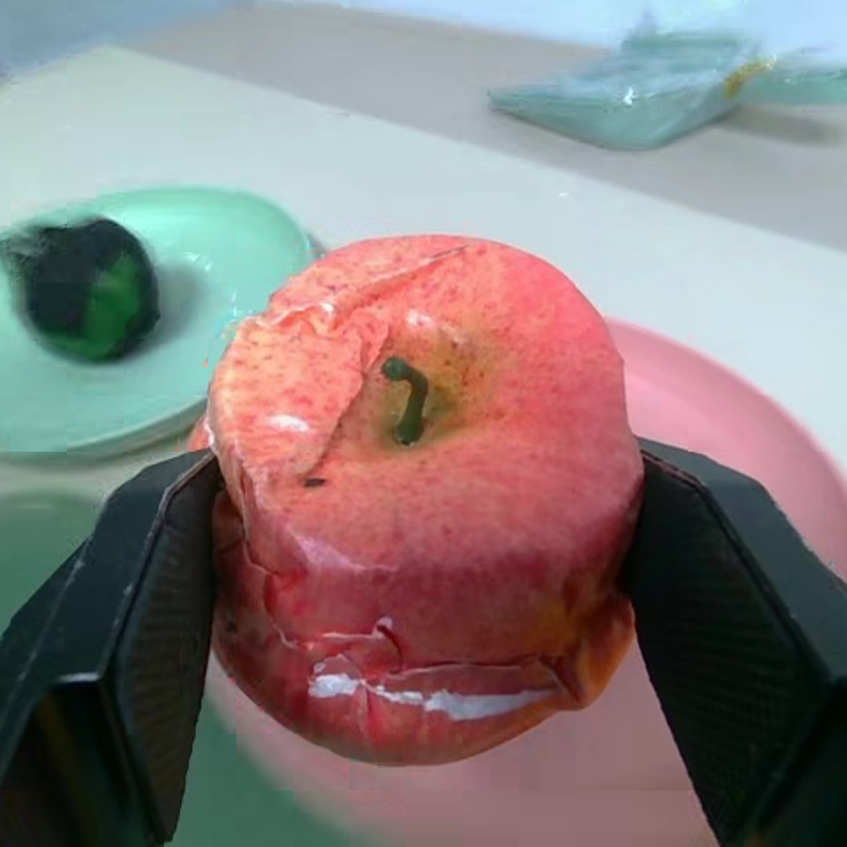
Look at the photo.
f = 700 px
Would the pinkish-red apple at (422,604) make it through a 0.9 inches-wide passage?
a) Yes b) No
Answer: b) No
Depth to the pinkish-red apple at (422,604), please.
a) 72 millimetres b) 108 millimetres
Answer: a) 72 millimetres
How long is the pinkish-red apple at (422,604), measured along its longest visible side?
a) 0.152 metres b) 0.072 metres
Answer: b) 0.072 metres
